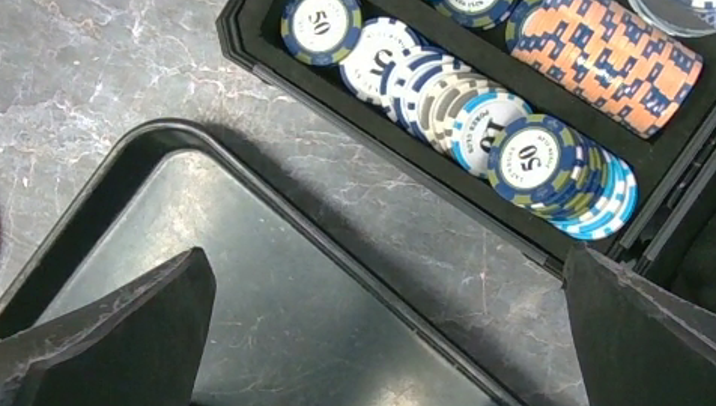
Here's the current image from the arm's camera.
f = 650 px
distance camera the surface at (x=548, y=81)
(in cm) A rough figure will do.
Roughly 27 cm.

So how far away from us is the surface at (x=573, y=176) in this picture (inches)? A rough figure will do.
Roughly 10 in.

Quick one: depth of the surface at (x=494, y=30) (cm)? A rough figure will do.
Roughly 29 cm.

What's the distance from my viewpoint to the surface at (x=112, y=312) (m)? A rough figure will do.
Roughly 0.10 m.

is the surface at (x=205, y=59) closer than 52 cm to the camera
Yep.

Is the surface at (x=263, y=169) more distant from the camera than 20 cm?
Yep.

